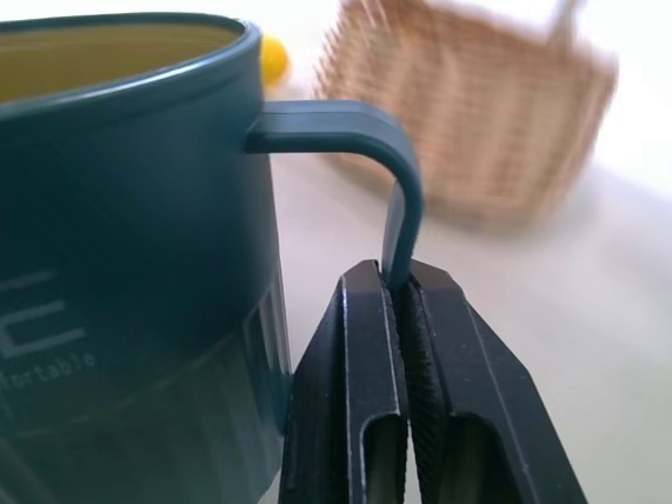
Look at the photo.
The spot at pixel (408, 101) sits deeper in the scene than the spot at pixel (84, 385), by 20.5 cm.
The spot at pixel (243, 501) has a depth from the camera of 10.3 cm.
The spot at pixel (91, 501) has a depth from the camera of 7.8 cm.
Looking at the spot at pixel (47, 26) and the spot at pixel (507, 158), the one further back is the spot at pixel (507, 158).
From the lens, the spot at pixel (437, 192) is about 28.5 cm away.
